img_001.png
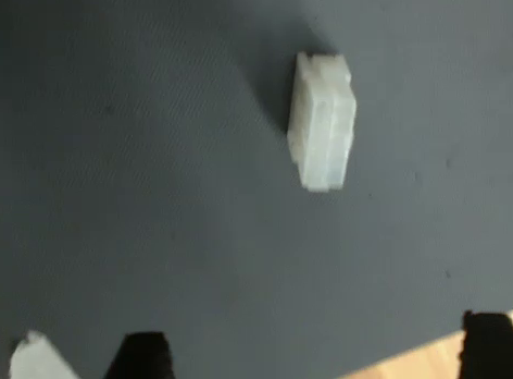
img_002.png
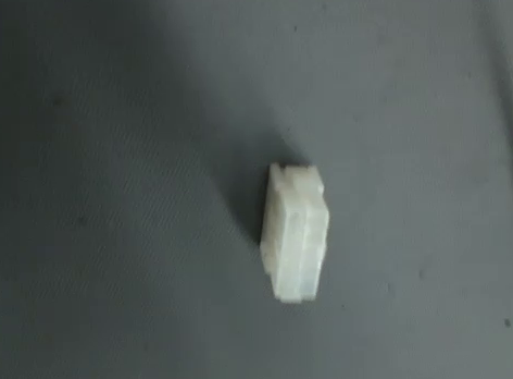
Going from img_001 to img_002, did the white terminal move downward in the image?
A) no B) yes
B
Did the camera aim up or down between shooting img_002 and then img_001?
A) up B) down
B
